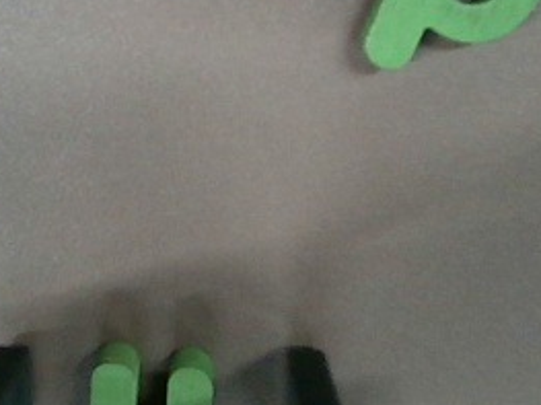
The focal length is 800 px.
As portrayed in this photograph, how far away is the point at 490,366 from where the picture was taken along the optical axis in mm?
160

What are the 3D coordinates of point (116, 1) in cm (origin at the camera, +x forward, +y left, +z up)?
(13.5, 2.7, 3.5)

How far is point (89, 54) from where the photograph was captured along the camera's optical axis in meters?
0.138

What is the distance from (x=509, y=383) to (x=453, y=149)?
0.158 ft

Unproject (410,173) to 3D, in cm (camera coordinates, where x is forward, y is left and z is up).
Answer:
(14.7, -2.5, 0.6)

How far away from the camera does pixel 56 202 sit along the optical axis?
0.480 feet

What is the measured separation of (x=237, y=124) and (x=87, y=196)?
1.22 inches

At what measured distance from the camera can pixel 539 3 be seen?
13.9cm

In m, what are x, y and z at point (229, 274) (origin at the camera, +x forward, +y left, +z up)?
(0.152, 0.008, -0.013)

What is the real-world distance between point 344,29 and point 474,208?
41mm

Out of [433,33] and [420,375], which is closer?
[433,33]

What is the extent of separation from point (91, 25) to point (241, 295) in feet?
0.188

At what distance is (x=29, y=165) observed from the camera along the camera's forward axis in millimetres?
144

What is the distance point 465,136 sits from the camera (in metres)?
0.146

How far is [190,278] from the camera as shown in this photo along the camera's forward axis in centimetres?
15.2

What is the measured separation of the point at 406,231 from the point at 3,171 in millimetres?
75

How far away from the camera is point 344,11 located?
0.138m

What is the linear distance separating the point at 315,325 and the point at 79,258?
0.153ft

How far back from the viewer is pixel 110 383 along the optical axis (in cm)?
14.8
